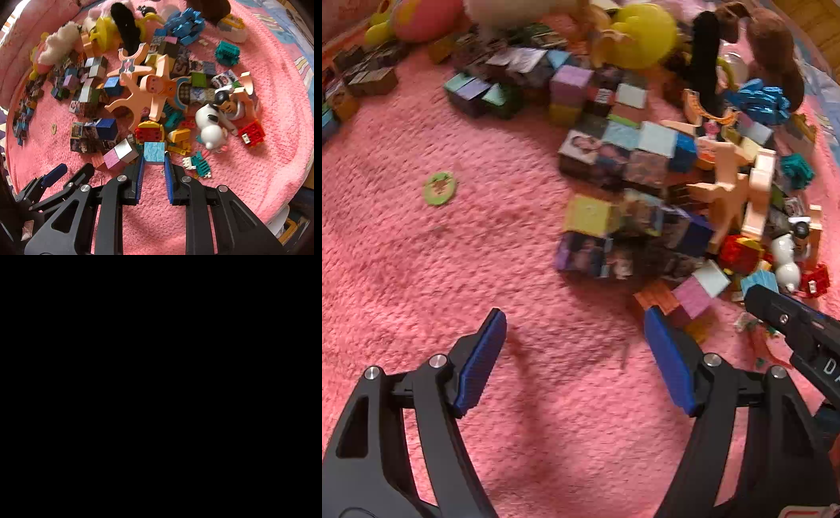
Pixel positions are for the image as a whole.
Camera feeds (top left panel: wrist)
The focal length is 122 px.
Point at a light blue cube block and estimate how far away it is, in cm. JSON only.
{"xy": [154, 154], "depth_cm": 11.7}
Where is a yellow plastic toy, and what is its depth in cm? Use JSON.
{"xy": [104, 33], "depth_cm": 15.1}
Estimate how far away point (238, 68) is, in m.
0.152
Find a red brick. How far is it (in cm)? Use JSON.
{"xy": [253, 133], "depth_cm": 11.6}
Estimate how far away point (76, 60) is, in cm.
18.8
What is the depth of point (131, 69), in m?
0.151
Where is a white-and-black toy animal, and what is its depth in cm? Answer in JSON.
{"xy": [211, 125], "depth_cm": 13.1}
